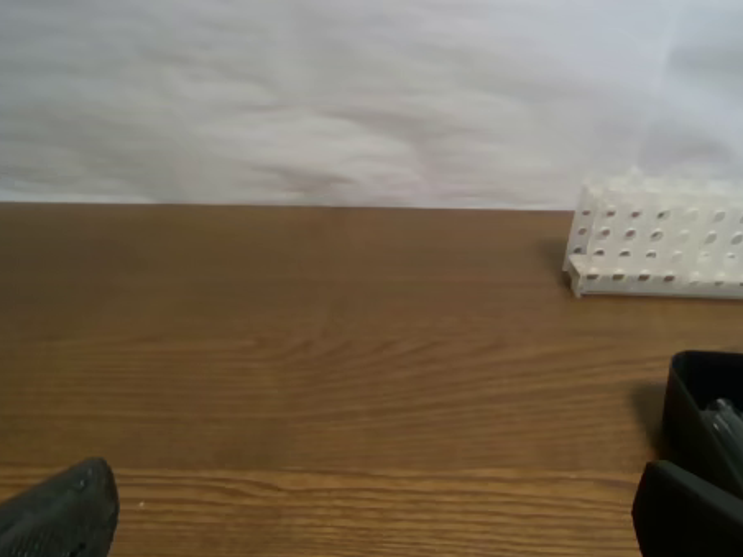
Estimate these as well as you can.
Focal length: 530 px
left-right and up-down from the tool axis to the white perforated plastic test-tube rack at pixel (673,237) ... Right 23 centimeters, down 8 centimeters
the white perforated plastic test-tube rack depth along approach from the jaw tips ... 36 centimeters
